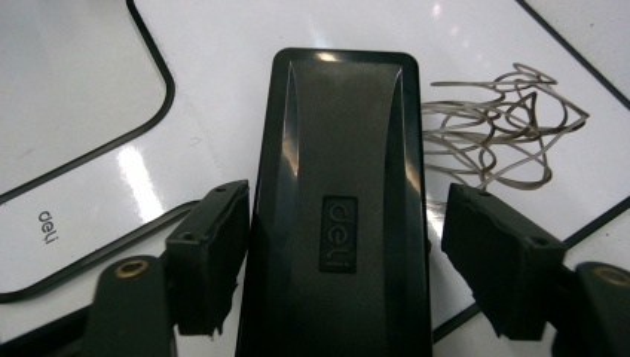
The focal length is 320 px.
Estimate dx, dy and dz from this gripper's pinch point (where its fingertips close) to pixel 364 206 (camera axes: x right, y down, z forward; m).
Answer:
(0.005, 0.001, -0.021)

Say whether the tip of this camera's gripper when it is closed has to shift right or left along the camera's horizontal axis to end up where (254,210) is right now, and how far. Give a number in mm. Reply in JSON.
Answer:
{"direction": "left", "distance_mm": 24}

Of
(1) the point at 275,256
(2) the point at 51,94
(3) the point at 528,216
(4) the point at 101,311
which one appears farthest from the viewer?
(2) the point at 51,94

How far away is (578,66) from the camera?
14.0cm

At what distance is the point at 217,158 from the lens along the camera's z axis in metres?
0.13

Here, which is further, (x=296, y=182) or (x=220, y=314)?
(x=296, y=182)

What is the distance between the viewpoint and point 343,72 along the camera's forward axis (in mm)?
106

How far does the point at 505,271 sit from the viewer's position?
65mm

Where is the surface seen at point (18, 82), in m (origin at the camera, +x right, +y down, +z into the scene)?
(-0.134, -0.043, 0.145)

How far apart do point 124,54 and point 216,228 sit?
0.13 m

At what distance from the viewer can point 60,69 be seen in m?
0.15

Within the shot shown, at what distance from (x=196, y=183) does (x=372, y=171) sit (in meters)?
0.07

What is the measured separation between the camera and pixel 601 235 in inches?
4.74

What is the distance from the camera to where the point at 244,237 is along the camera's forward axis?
8.2cm

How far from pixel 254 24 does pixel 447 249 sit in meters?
0.13

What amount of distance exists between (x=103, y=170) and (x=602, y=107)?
0.20 meters

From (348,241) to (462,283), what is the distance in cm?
5.3

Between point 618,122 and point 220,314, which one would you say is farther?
point 618,122

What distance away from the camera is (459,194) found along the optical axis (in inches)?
3.32

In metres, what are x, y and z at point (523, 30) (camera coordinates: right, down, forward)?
(0.096, -0.068, 0.147)

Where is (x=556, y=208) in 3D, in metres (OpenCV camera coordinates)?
(0.091, 0.012, 0.120)

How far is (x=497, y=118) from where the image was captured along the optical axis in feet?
0.44

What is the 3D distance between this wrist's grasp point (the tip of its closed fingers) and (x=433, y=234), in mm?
38

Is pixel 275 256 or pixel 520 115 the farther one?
pixel 520 115

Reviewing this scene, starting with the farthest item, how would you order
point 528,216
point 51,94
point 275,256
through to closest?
1. point 51,94
2. point 528,216
3. point 275,256

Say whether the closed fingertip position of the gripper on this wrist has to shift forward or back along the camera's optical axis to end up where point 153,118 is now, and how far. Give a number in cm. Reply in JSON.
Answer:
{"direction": "forward", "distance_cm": 2.3}

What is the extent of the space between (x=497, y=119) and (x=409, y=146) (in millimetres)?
61
